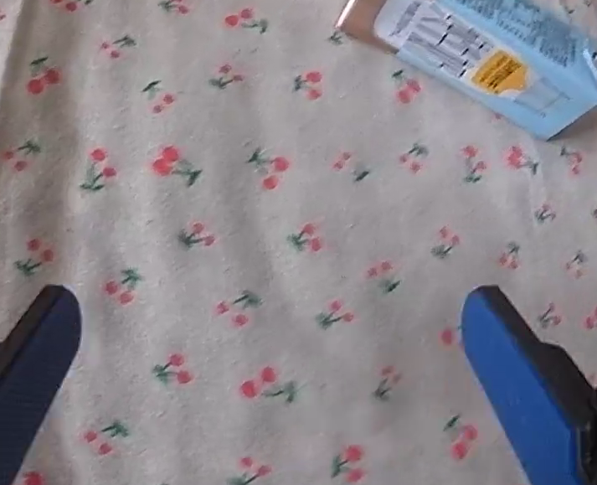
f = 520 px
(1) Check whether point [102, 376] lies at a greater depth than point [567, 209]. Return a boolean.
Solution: False
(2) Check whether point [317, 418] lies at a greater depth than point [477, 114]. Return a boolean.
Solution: False
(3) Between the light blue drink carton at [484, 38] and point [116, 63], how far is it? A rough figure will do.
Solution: 15 cm
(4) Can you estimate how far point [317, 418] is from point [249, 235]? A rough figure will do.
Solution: 7 cm
